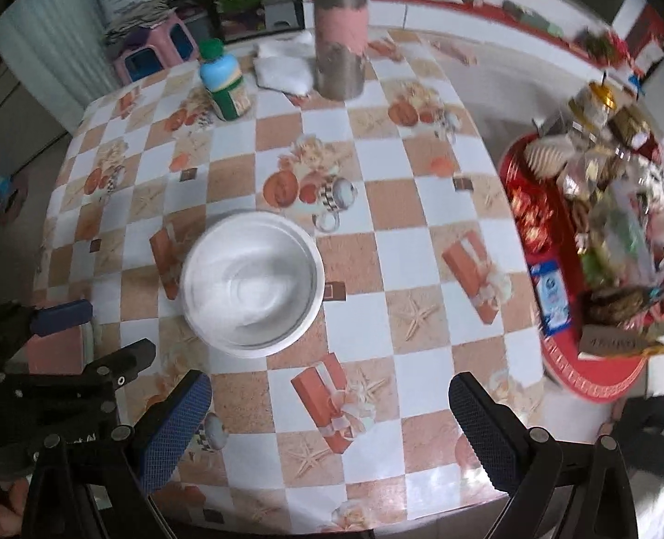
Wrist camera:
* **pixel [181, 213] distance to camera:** 30.7 cm.
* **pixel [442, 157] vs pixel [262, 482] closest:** Pixel [262, 482].
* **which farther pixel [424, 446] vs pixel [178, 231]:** Pixel [178, 231].
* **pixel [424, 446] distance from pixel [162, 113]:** 59.0 cm.
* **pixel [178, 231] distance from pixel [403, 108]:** 33.5 cm.
